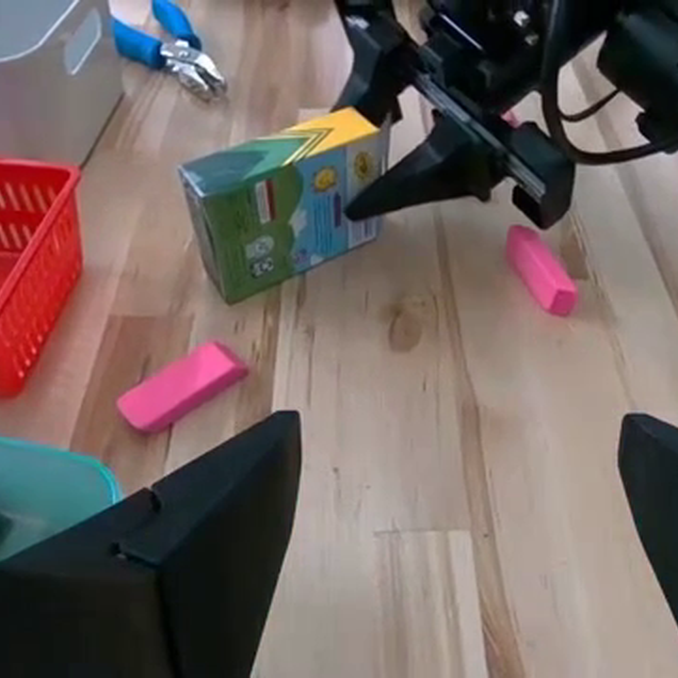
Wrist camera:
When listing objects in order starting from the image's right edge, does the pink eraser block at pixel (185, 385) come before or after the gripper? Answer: after
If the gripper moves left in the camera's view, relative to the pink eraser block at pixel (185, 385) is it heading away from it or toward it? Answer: toward it
